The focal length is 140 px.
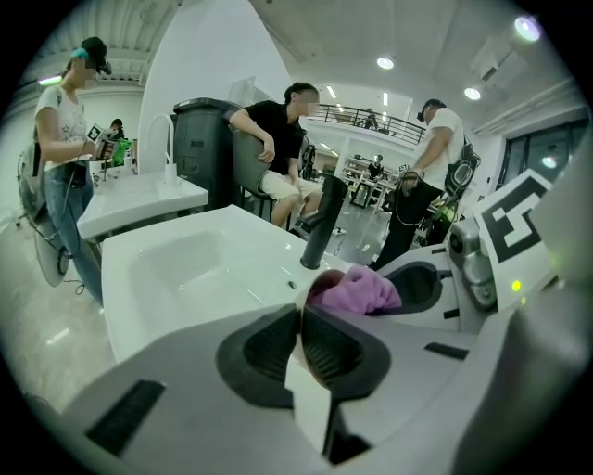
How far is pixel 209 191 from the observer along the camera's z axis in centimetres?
87.1

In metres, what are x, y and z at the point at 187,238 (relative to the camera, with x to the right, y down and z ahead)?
(-0.252, 0.012, 0.273)

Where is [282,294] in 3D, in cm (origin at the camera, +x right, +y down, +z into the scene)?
(-3.2, 12.6, 27.5)

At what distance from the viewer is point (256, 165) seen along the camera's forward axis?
0.768 meters

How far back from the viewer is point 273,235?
35.7cm

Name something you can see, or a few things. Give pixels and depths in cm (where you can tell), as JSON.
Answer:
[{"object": "black shirt", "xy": [286, 139], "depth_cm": 86.7}, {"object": "white shirt", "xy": [439, 161]}, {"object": "black faucet", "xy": [325, 223], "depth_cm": 24.4}, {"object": "white sink", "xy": [176, 269]}, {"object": "cap", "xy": [94, 50]}]

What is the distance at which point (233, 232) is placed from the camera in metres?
0.336

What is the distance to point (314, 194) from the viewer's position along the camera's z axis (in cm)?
102.2

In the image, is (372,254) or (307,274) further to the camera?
(372,254)

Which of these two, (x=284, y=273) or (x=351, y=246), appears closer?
(x=284, y=273)

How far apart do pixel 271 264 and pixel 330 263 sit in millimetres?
131

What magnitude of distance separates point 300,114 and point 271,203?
0.633 m

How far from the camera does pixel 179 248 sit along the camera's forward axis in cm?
25.4

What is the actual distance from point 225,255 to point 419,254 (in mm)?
382

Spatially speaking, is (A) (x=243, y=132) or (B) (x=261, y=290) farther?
(A) (x=243, y=132)

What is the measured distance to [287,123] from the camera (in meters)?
0.796

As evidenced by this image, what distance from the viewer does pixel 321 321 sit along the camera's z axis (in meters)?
0.077

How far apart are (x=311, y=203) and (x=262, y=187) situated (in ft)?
1.322
